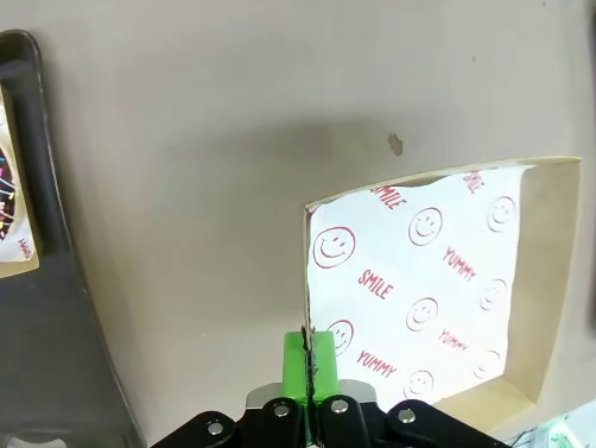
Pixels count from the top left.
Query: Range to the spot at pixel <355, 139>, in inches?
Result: Around 12.5 in.
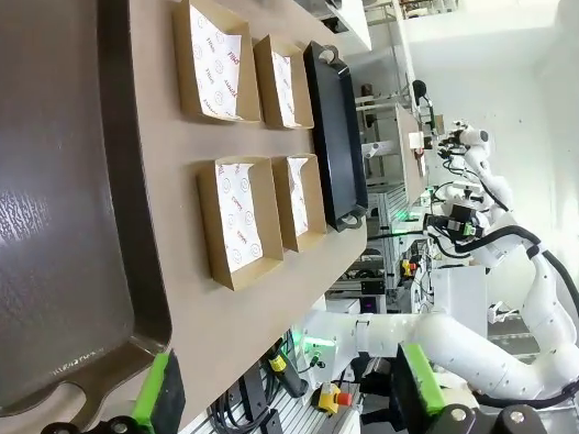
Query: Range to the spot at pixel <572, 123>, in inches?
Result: Around 128.6 in.
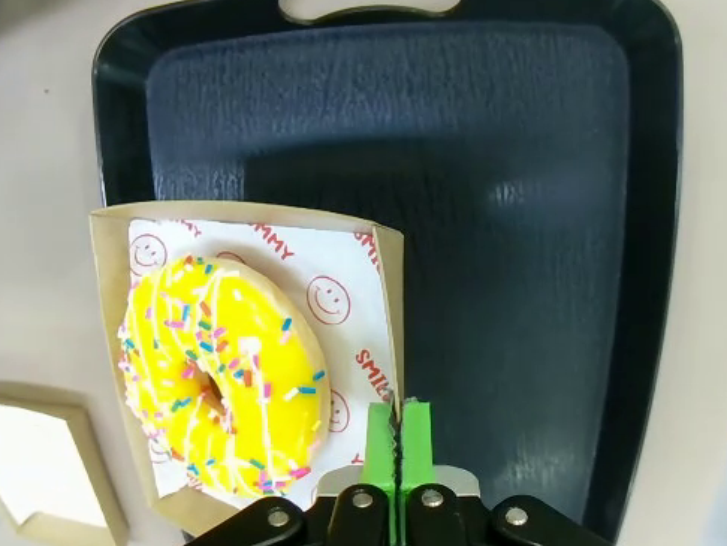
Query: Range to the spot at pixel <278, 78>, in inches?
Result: Around 10.1 in.
